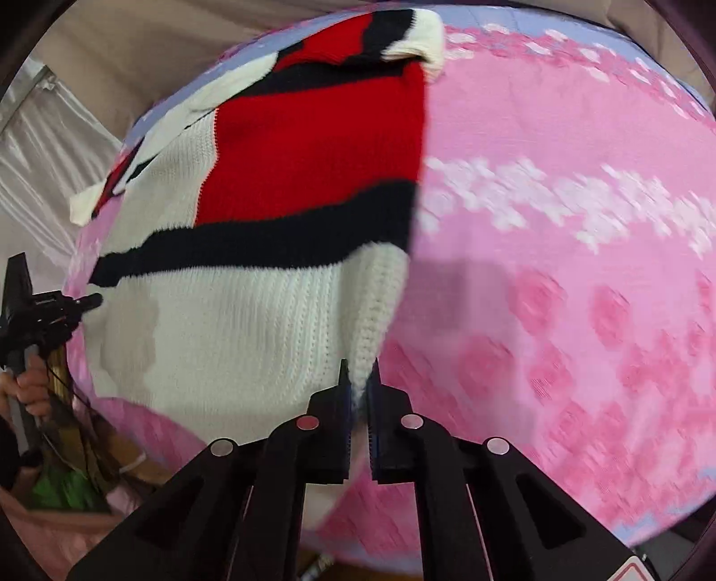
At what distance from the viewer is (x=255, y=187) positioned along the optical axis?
0.580ft

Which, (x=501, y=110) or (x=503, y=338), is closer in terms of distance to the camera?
(x=503, y=338)

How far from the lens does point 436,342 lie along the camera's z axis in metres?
0.155

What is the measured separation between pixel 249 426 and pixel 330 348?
0.217ft

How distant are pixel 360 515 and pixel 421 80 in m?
0.352

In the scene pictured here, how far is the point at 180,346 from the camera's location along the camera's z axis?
0.506 feet

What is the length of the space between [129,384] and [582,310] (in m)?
0.347

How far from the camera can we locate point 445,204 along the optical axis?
0.173 metres

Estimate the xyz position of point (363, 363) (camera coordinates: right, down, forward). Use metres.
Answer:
(0.002, 0.025, 0.103)

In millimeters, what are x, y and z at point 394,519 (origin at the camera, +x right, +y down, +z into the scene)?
(22, 140, 129)

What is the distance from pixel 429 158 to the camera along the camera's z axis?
0.606 ft

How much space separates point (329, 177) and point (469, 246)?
0.096 meters

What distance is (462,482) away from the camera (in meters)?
0.050

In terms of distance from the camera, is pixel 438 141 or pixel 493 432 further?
pixel 438 141

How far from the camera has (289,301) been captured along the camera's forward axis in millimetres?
135

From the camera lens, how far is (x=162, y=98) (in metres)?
0.441

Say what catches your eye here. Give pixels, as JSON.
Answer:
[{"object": "shiny silver-white sheet", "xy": [40, 148]}]
